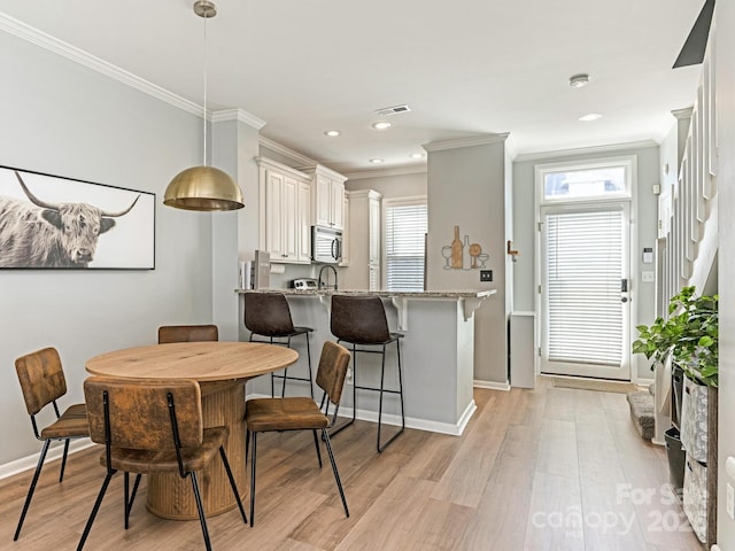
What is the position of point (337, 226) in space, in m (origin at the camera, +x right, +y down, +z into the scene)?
(-0.40, -0.64, 5.89)

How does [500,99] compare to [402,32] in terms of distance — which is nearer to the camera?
[402,32]

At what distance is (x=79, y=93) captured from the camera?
3068 millimetres

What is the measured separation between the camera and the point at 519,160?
5.52 meters

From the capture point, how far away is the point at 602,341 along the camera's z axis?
5.23 meters

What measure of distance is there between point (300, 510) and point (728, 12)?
2.81m

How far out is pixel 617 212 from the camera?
5.12 m

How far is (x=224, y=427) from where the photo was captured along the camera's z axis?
7.03ft

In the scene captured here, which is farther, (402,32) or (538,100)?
(538,100)

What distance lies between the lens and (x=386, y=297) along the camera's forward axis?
11.4ft

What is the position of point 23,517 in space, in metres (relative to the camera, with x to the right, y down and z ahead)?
(-1.59, 1.12, 2.06)

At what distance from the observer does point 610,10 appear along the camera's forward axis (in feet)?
8.30

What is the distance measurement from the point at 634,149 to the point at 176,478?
5430mm

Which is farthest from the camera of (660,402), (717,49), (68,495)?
(660,402)

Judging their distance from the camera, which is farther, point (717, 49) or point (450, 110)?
point (450, 110)

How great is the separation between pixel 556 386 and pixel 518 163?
2692 mm

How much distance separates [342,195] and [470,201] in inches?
72.8

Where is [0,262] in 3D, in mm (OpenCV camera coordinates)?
(-2145, -77, 2611)

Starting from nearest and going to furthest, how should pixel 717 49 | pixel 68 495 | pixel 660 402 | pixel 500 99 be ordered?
pixel 717 49 → pixel 68 495 → pixel 660 402 → pixel 500 99

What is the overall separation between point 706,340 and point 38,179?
3.73 m

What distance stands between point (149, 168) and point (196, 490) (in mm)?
2699

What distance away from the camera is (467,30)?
2.74 meters

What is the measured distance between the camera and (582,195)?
529 centimetres
